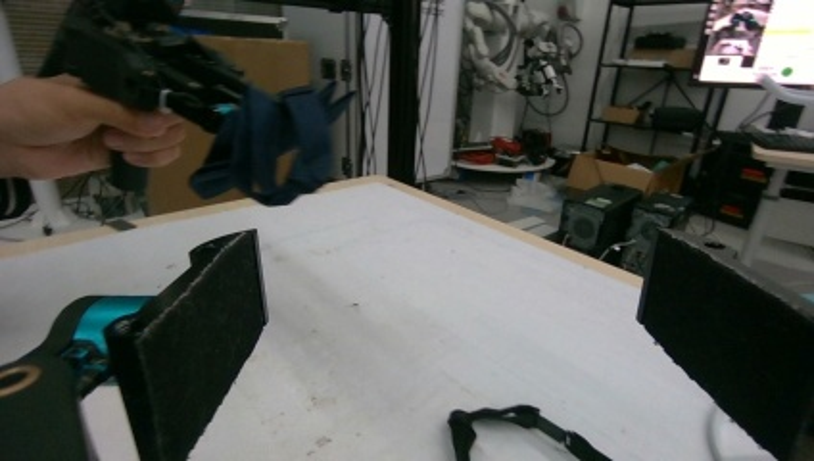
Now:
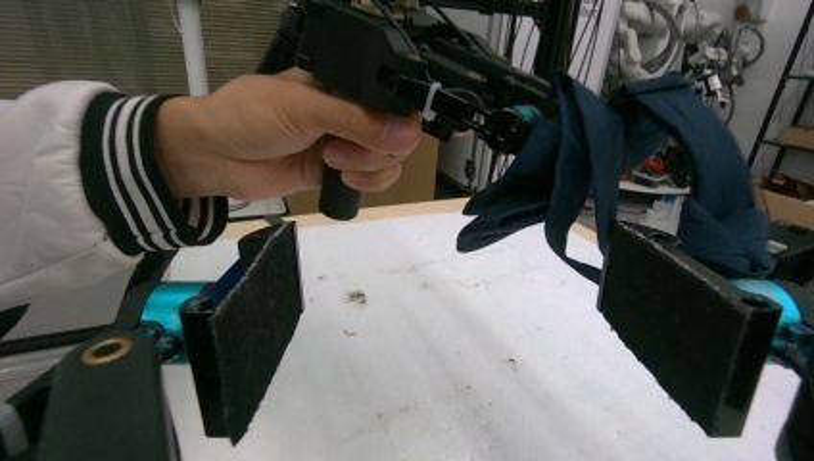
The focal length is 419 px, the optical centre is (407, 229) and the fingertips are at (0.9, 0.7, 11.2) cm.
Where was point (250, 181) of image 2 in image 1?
[39, 163]
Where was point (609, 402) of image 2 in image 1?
[437, 320]
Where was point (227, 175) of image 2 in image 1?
[16, 159]
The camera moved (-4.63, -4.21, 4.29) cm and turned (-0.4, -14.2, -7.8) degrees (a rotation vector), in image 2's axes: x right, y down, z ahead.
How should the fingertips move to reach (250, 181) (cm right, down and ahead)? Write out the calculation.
Same point in image 1: (39, 163)
Lens distortion: small
Without the rotation = (39, 163) rotated by (0.4, 14.2, 7.8) degrees = (202, 135)
Shift in x = 202 - 250 = -48 px
Pixels from centre = 202 - 407 = -205 px
Depth = (focal length * move right - pixels from centre * move ahead) / shift = (419 * (-4.63) - (-205) * 4.29) / (-48) = (-1939.97 - (-879.45)) / (-48) = -1060.52 / (-48) = 22.1 cm
Right of the camera = (x - centre x) * depth / focal length = (250 - 407) * 22.1 / 419 = -8.3 cm
Down from the camera = (y - centre y) * depth / focal length = (181 - 229) * 22.1 / 419 = -2.5 cm
From the fingertips = (right, down, depth) - fingertips = (-8.3, -2.5, 22.1) - (0.9, 0.7, 11.2) = (-9.2, -3.2, 10.9) cm
Is that point where the fingertips would close? no
